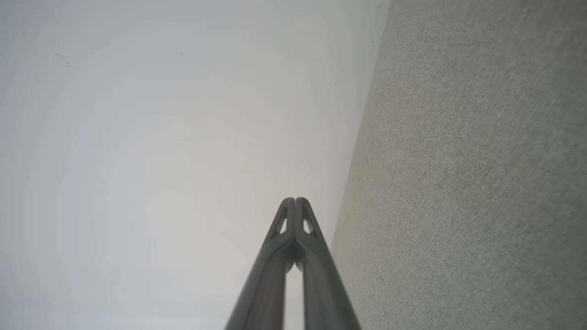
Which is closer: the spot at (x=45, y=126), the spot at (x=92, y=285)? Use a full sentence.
Of the spot at (x=45, y=126) and the spot at (x=92, y=285), the one in front from the camera's view is the spot at (x=45, y=126).
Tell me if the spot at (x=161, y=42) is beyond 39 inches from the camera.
no
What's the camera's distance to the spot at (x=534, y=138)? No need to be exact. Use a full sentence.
The spot at (x=534, y=138) appears at a camera distance of 4 inches.
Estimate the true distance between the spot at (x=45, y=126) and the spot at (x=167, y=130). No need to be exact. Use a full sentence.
The distance of the spot at (x=45, y=126) from the spot at (x=167, y=130) is about 10 inches.
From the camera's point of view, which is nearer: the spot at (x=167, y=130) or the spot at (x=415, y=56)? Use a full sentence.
The nearer to the camera, of the spot at (x=167, y=130) and the spot at (x=415, y=56), is the spot at (x=415, y=56).
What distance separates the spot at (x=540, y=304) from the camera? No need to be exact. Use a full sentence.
The camera is separated from the spot at (x=540, y=304) by 4 inches.
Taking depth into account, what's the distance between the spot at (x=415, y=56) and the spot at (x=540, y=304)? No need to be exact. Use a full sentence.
distance from the spot at (x=415, y=56) to the spot at (x=540, y=304) is roughly 9 inches
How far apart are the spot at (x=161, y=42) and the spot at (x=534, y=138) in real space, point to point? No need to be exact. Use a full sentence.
The spot at (x=534, y=138) lies at a distance from the spot at (x=161, y=42) of about 22 inches.
